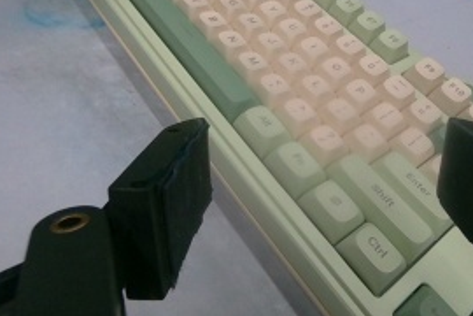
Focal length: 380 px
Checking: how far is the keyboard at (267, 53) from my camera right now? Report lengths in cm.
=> Around 20.2 cm
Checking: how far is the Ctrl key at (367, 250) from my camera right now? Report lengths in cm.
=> Around 14.0 cm
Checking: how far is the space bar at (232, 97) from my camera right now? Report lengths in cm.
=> Around 17.4 cm
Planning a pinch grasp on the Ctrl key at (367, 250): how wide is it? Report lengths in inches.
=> Around 0.8 in
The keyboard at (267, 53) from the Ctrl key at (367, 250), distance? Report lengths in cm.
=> Around 11.4 cm
